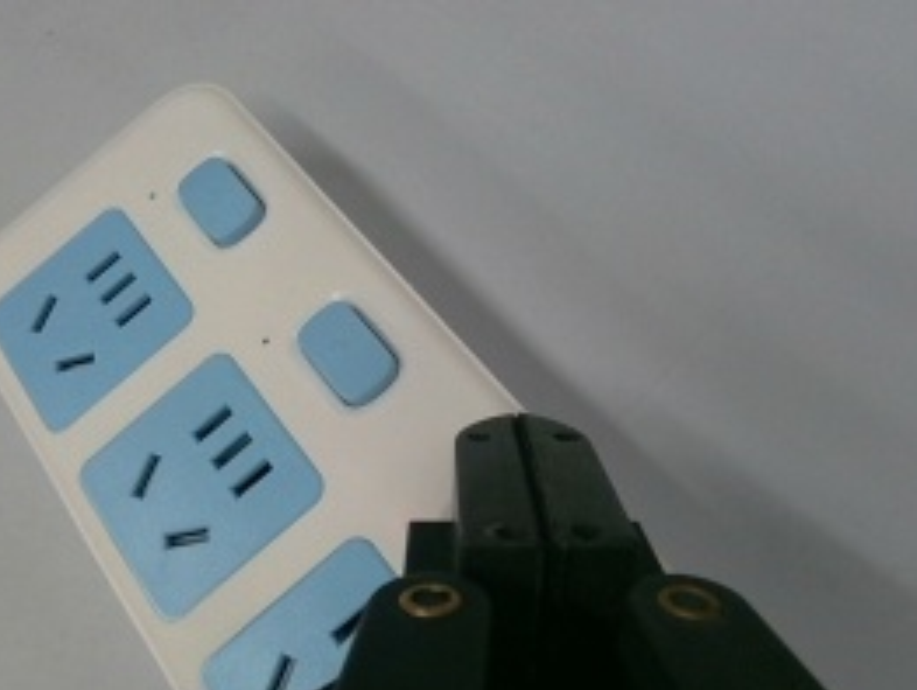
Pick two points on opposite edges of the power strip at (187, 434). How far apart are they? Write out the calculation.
True size ~ 6.9 cm
Edge pixels: (82, 531), (381, 256)
Apparent size = sqrt((381 - 82)**2 + (531 - 256)**2) = 406 px
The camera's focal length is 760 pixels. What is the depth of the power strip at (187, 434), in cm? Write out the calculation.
Distance from the camera = focal length * true size / apparent size = 760 * 6.9 / 406 = 12.9 cm
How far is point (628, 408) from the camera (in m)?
0.142
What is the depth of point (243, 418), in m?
0.127
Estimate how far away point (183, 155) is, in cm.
14.7
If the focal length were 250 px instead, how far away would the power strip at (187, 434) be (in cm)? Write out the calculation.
Distance from the camera = focal length * true size / apparent size = 250 * 6.9 / 406 = 4.2 cm
